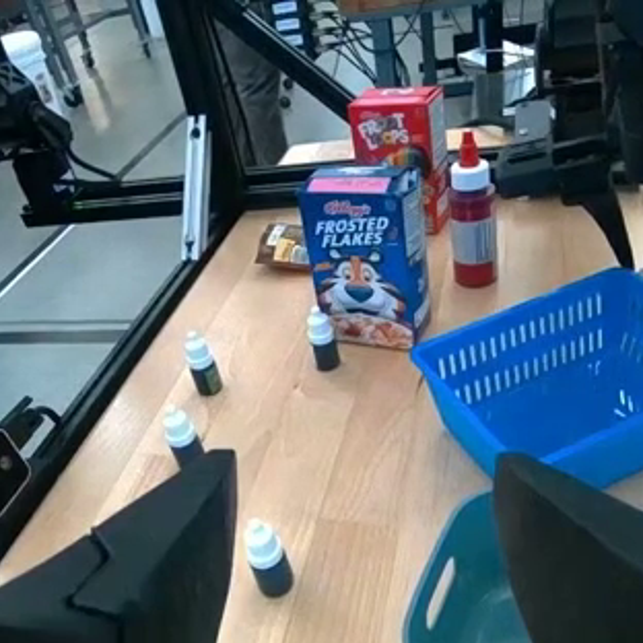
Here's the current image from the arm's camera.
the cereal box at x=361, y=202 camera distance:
426 mm
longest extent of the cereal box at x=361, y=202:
125 mm
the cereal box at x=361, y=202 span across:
79 mm
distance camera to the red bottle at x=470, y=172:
479 mm
